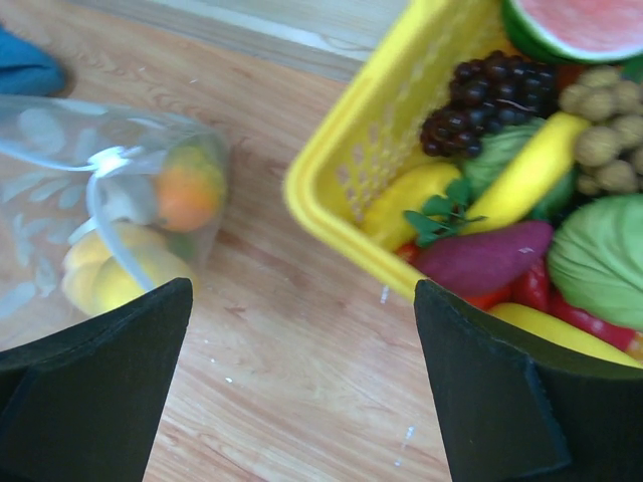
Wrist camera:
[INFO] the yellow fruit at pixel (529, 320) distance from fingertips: 0.233 m.
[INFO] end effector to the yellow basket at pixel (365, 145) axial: 0.108 m.
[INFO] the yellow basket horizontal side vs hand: Right.
